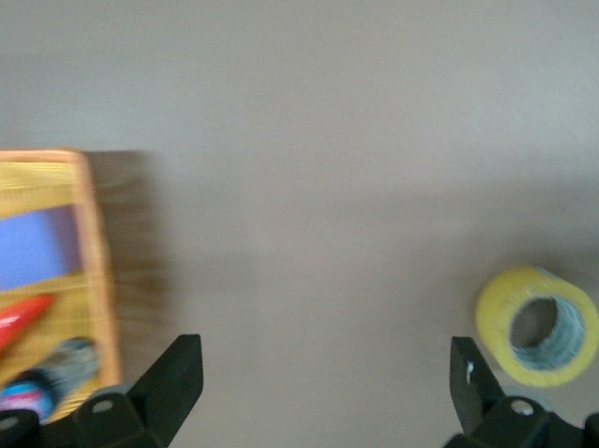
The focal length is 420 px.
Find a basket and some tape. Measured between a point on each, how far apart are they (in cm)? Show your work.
Basket: pixel (39, 180), depth ≈ 39.6 cm
Tape: pixel (551, 363), depth ≈ 42.1 cm
Difference in the image plane ≈ 52.7 cm
Depth difference = 42.1 − 39.6 = 2.5 cm
Straight-line distance = √(difference in the image plane² + depth difference²) = √(52.7² + 2.5²) = 52.8 cm
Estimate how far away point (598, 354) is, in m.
0.46
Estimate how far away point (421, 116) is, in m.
0.43
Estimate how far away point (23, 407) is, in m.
0.35
